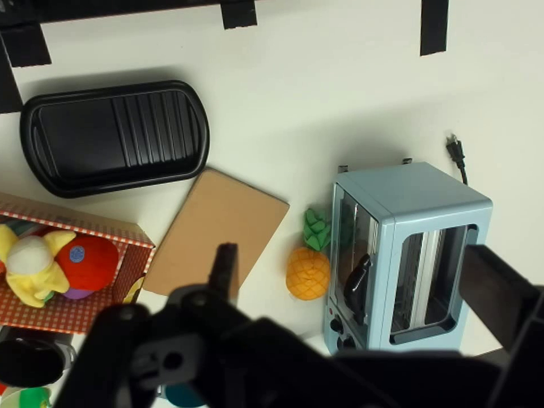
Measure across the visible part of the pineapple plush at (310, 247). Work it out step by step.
Actual span ≈ 16.3 cm
Opposite edges: (305, 300), (314, 211)
Span in the image = √((314 − 305)² + (300 − 211)²) = 89 px
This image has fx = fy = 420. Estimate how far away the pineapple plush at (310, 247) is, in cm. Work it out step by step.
Depth = focal length × actual span / span in the image = 420 × 16.3 / 89 = 76.9 cm
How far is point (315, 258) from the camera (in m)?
0.752
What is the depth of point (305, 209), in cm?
78.1
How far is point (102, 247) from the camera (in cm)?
58.2
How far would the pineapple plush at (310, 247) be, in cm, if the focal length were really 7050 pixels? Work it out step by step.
Depth = focal length × actual span / span in the image = 7050 × 16.3 / 89 = 1291.2 cm
